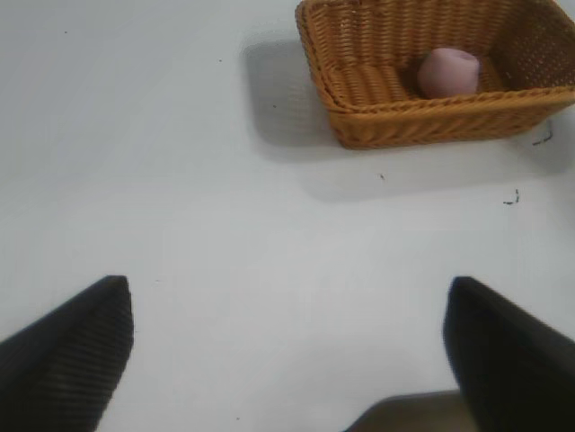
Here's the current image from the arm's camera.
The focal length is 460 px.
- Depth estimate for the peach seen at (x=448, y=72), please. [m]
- 0.443 m
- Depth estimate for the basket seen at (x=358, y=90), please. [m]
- 0.483 m
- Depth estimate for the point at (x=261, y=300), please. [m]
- 0.349 m
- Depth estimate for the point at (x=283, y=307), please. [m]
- 0.346 m
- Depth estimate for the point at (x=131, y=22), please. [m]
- 0.542 m
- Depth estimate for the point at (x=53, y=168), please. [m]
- 0.419 m
